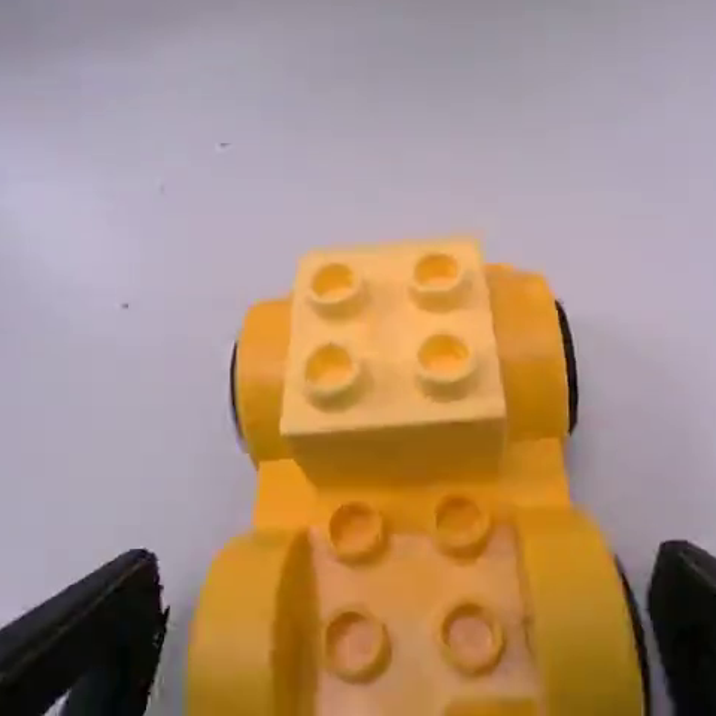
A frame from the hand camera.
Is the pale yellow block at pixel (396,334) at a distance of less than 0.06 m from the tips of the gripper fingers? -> Yep
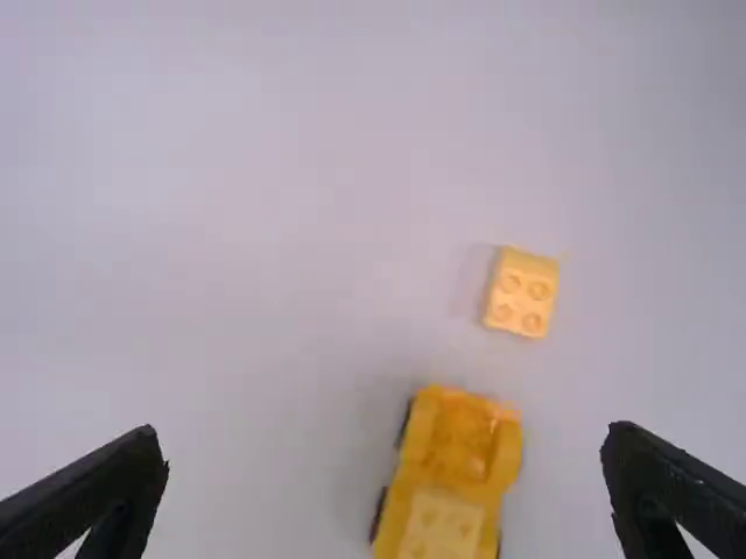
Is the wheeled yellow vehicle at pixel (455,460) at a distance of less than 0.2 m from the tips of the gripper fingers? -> Yep
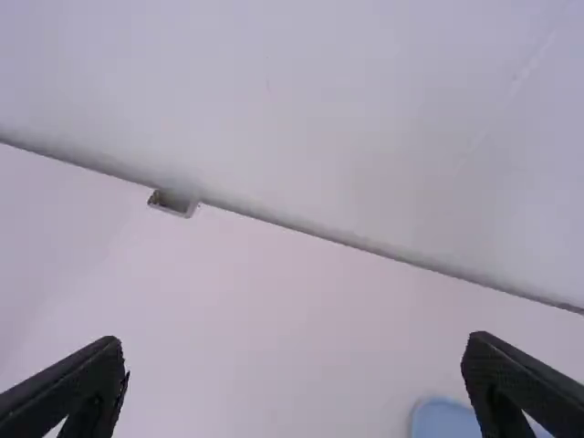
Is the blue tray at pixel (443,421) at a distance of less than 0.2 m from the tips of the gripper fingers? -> Nope
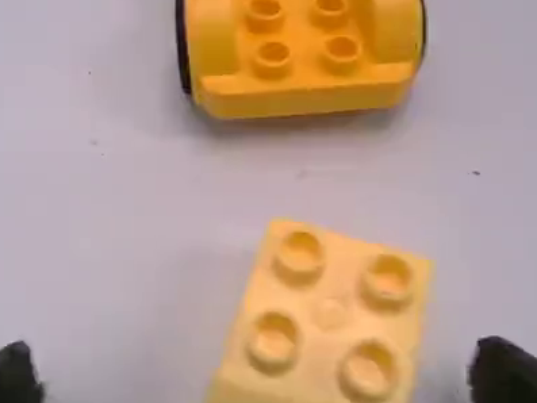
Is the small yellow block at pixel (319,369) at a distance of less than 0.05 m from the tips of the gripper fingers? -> Yep
